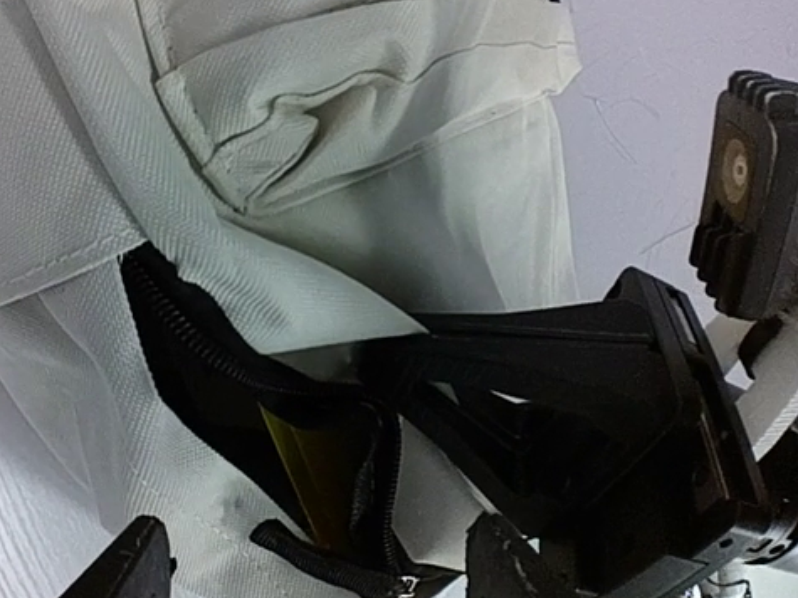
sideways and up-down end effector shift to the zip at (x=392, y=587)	2 cm right / 6 cm down.
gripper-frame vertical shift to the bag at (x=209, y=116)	6 cm up.
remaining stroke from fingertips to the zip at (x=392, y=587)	2 cm.
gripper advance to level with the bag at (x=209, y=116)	5 cm.
